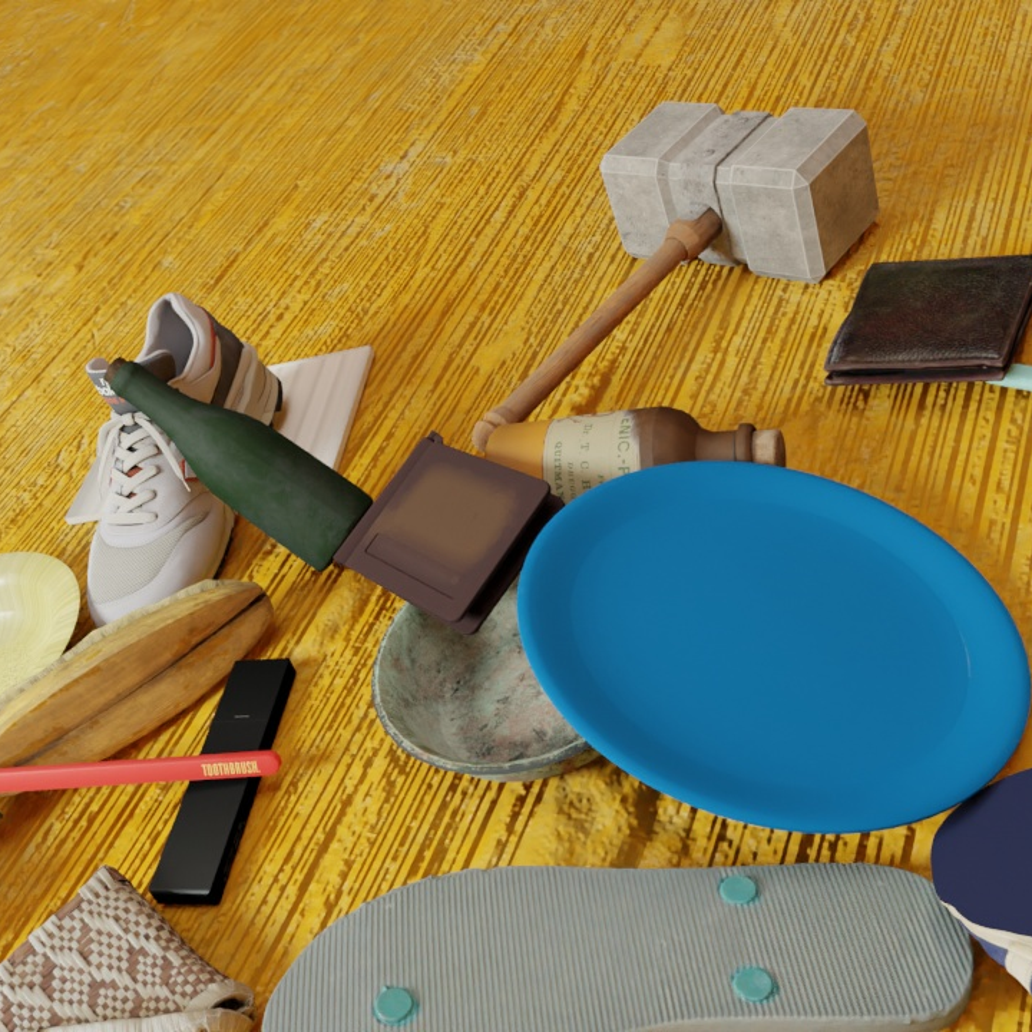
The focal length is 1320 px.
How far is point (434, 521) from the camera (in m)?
0.69
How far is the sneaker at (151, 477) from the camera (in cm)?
84.0
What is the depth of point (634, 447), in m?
0.68
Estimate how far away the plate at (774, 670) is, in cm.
59.1
